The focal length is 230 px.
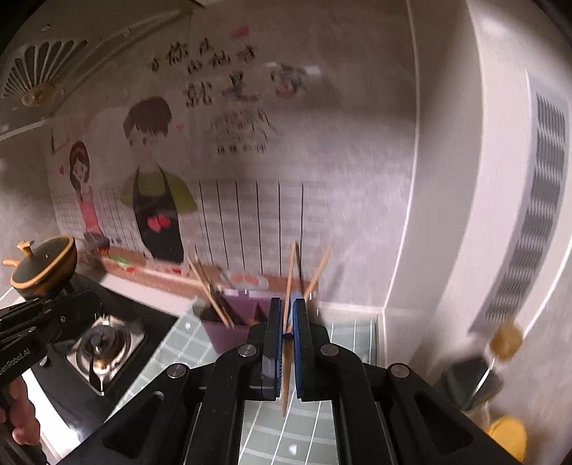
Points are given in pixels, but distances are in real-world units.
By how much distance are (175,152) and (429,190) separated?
0.454 meters

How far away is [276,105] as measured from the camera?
0.332m

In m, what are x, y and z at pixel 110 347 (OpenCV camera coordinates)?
(-0.390, 0.244, 0.348)

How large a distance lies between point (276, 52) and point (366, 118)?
0.598 feet

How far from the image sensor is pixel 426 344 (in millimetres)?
214

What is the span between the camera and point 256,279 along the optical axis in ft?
1.619

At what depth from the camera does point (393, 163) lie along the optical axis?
325 mm

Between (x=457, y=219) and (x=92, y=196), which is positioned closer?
(x=457, y=219)

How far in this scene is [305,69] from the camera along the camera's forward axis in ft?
0.965

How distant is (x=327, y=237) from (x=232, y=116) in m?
0.274

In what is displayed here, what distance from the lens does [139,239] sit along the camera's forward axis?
1.800ft

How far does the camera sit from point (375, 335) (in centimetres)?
40.9

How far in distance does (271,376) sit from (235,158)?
0.379 meters

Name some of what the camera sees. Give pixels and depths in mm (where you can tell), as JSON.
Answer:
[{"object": "stove burner", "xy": [102, 342], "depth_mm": 354}, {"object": "green tiled counter", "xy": [348, 328], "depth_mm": 451}, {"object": "single chopstick", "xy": [285, 328]}, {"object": "purple holder", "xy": [232, 320]}]

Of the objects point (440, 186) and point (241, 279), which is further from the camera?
point (241, 279)

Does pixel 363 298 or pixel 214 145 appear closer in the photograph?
pixel 214 145

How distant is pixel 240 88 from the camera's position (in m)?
0.330

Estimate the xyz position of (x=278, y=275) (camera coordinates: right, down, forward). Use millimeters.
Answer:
(-15, 90, 474)
